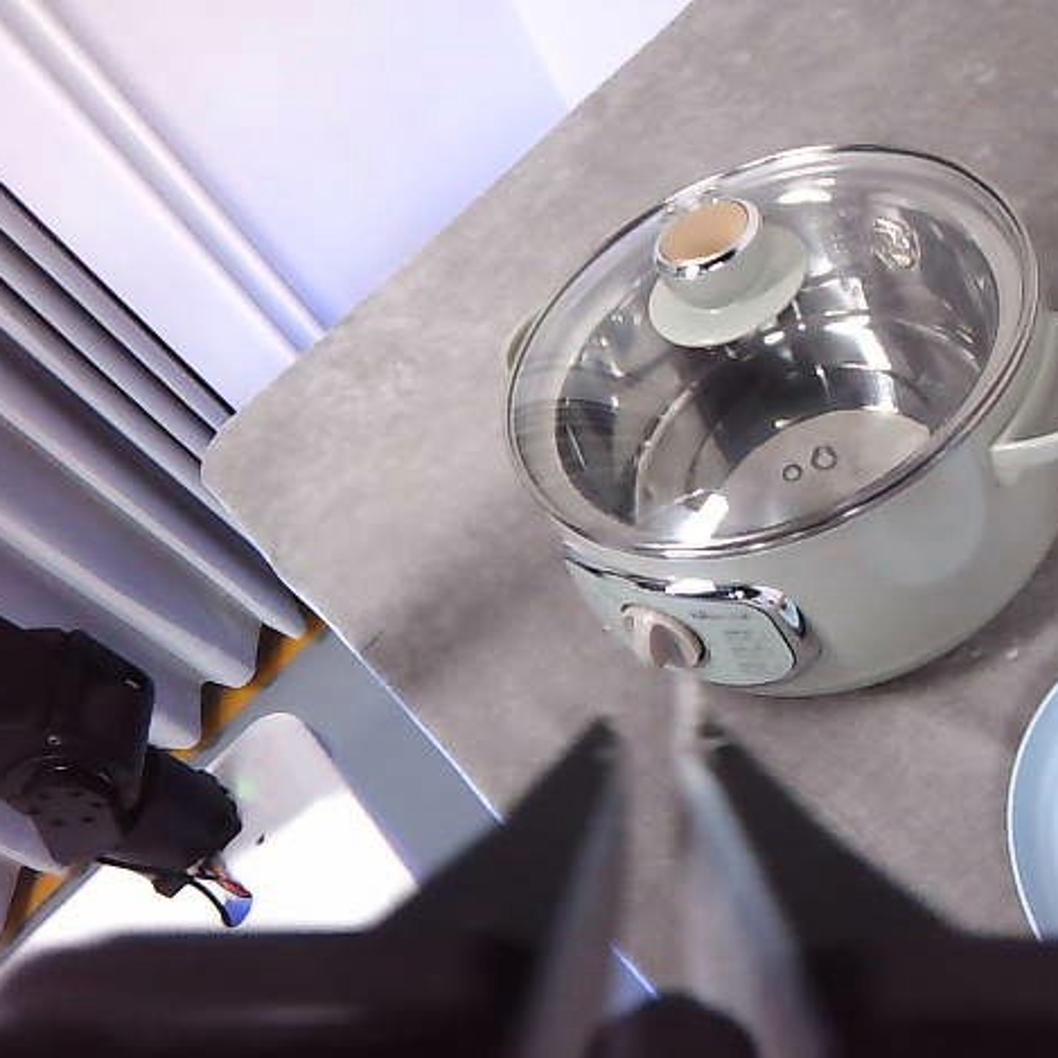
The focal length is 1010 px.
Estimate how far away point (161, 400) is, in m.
1.426
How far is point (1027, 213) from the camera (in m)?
0.622
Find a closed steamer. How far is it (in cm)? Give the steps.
Position in the image: (935, 544)
Edge pixels: (593, 611), (1025, 231)
Size in the image = sqrt((1025 - 593)**2 + (611 - 231)**2) = 575 px
Real size ~ 24.3 cm
Distance from the camera = focal length * real size / size in the image = 1010 * 24.3 / 575 = 42.7 cm
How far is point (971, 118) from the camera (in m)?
0.698
